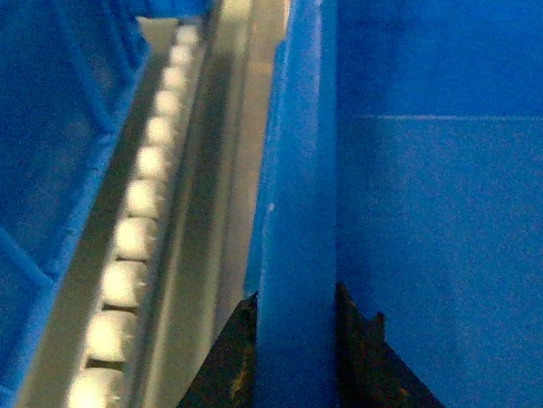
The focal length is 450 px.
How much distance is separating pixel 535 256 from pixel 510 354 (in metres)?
0.066

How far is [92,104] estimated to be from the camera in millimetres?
330

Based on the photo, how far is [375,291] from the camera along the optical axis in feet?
0.790

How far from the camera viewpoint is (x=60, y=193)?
0.953 ft

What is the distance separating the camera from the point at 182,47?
0.461 meters

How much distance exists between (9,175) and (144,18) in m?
0.301

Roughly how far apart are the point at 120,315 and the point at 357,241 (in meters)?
0.154

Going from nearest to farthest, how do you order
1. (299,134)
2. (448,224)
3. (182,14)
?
(299,134) → (448,224) → (182,14)

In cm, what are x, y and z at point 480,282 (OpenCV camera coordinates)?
(11.6, 4.4, 25.2)

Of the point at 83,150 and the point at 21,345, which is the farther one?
the point at 83,150

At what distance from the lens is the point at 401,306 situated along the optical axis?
0.777 ft

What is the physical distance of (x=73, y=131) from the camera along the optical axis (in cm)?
30.9

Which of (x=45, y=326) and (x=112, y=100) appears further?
(x=112, y=100)

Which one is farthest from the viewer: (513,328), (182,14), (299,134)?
(182,14)

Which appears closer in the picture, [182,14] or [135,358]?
[135,358]

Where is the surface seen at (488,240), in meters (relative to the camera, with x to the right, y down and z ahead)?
(0.129, 0.022, 0.269)

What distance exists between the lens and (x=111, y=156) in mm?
356

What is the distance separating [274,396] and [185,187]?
0.291 m

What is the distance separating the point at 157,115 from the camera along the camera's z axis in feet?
1.299

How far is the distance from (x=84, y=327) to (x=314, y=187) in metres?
0.225

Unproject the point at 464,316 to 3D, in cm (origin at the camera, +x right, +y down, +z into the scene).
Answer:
(10.2, 6.0, 23.9)

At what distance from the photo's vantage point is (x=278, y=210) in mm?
101

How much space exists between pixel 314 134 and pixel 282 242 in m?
0.034
